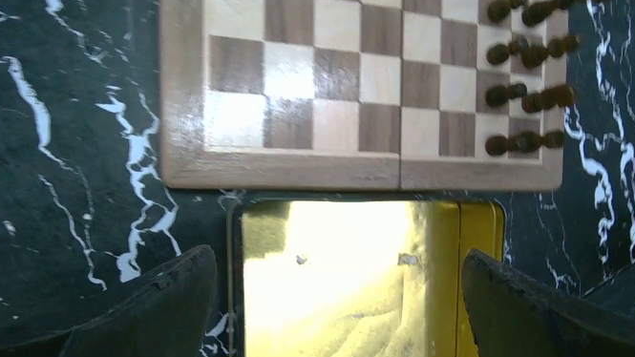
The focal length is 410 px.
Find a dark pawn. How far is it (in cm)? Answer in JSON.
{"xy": [501, 94], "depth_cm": 27.8}
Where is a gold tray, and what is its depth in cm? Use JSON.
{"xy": [361, 351], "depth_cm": 29.2}
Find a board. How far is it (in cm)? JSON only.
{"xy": [327, 74], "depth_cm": 24.9}
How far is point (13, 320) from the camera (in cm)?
22.3
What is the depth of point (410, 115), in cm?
27.0
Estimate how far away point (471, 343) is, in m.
0.301
